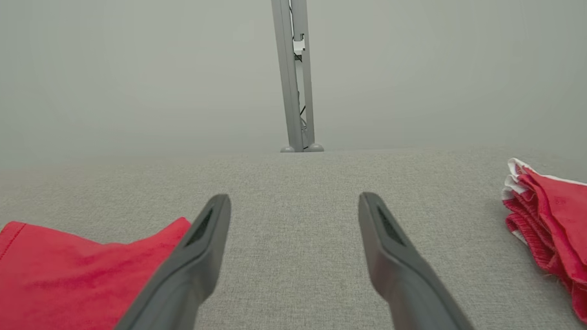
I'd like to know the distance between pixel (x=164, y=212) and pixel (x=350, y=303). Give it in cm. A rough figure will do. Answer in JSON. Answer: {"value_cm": 24}
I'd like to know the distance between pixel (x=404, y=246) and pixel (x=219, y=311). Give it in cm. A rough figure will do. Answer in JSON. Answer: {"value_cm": 22}
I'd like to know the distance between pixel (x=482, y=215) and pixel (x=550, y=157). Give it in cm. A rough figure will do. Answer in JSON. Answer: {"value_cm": 20}
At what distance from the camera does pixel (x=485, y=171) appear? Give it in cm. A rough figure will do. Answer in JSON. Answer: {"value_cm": 41}
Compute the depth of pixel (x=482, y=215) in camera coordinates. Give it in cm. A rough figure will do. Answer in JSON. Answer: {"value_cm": 33}
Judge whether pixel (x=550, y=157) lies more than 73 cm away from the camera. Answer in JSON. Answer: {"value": false}
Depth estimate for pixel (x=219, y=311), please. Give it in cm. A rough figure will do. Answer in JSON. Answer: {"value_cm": 26}
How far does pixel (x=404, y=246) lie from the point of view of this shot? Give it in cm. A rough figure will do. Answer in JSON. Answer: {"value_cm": 8}
